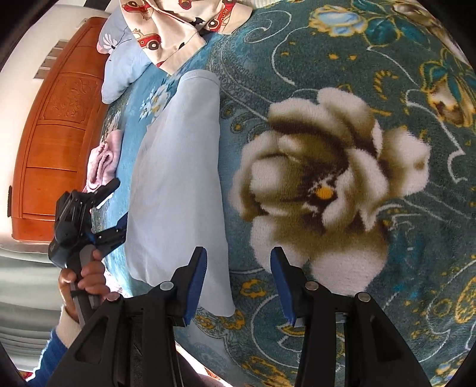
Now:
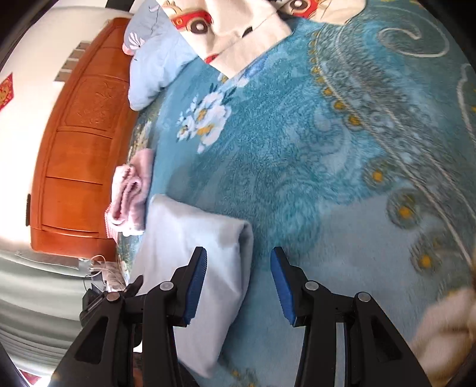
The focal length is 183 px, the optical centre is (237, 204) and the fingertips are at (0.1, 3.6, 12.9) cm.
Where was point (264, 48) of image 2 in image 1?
[190, 54]
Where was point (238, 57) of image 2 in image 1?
[176, 62]
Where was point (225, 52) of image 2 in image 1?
[168, 59]
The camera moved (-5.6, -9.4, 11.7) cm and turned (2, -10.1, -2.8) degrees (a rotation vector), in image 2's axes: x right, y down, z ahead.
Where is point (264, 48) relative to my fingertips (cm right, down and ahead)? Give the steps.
Match in image 1: (190, 54)
Lens distortion: too large to triangulate
Estimated depth ≈ 14.4 cm
Right of the camera ≈ 3.0 cm
Down from the camera ≈ -17.1 cm
Offset = (right, down, depth) - fingertips = (3.0, -17.1, 14.4) - (0.1, 3.6, 12.9) = (2.9, -20.7, 1.5) cm
Between the fingers? no
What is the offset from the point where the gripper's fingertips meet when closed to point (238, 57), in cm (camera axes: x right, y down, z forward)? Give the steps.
Match in image 1: (176, 62)
Lens distortion: too large to triangulate
Estimated depth ≈ 15.7 cm
Right of the camera ≈ 0.2 cm
Down from the camera ≈ -16.5 cm
Offset = (right, down, depth) - fingertips = (0.2, -16.5, 15.7) - (0.1, 3.6, 12.9) = (0.1, -20.1, 2.8) cm
Between the fingers? no
